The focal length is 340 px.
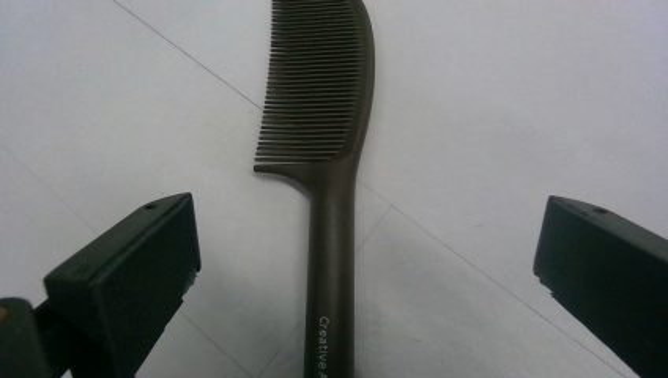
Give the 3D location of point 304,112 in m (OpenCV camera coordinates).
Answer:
(-0.013, -0.036, 0.161)

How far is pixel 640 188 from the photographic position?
0.499ft

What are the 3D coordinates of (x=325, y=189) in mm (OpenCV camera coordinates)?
(-3, 1, 147)

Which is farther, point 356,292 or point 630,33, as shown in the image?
point 630,33

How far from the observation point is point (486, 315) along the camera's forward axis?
0.466 ft

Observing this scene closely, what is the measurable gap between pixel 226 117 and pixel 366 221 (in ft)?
0.276

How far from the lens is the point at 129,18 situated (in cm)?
18.1

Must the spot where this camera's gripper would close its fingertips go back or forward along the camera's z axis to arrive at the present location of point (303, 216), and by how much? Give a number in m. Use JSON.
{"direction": "forward", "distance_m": 0.041}

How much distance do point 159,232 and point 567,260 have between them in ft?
0.287

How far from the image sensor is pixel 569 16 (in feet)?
0.569

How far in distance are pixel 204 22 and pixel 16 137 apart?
10.8 cm

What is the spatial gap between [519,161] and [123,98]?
193 millimetres

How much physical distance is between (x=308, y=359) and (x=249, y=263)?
0.152 ft

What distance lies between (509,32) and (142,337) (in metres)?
0.197

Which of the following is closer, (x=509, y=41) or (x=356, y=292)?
(x=356, y=292)

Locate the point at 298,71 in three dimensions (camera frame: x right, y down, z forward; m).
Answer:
(-0.017, -0.057, 0.168)

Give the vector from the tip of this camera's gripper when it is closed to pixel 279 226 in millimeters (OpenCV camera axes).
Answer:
(-33, 10, 41)

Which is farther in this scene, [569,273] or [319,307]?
[319,307]

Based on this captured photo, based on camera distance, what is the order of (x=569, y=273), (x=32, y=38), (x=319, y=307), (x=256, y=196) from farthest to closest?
(x=32, y=38) → (x=256, y=196) → (x=319, y=307) → (x=569, y=273)

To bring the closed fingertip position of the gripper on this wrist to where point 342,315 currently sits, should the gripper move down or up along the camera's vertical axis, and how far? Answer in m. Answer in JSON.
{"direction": "down", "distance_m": 0.043}

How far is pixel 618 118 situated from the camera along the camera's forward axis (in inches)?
6.29

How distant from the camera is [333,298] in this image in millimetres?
133

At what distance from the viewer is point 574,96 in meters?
0.163

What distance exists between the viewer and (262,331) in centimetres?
14.3

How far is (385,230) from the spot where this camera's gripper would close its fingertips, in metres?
0.043

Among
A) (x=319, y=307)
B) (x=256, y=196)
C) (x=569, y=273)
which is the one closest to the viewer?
(x=569, y=273)

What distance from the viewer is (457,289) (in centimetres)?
14.5
